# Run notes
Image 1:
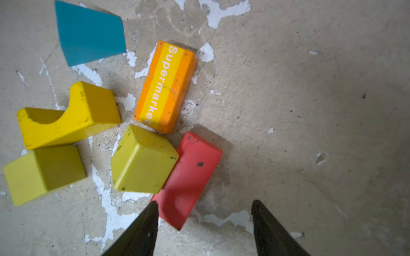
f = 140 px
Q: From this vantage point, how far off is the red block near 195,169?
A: Around 3.9 inches
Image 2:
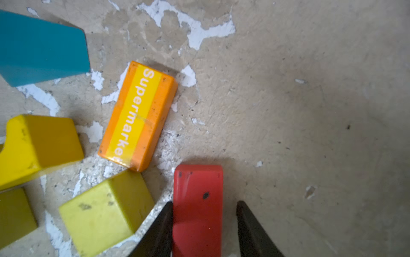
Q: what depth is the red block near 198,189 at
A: Around 3.3 inches
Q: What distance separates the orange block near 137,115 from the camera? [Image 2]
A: Around 3.4 inches
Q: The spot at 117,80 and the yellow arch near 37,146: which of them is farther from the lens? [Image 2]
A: The spot at 117,80
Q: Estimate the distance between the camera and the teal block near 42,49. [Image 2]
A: Around 3.4 inches
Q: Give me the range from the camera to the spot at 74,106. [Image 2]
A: Around 4.0 inches
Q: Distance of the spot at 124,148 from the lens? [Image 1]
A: Around 3.5 inches
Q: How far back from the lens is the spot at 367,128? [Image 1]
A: Around 3.9 inches
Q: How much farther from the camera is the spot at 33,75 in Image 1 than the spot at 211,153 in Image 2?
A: 1.5 inches
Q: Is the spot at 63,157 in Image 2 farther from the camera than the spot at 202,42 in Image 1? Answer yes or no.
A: No
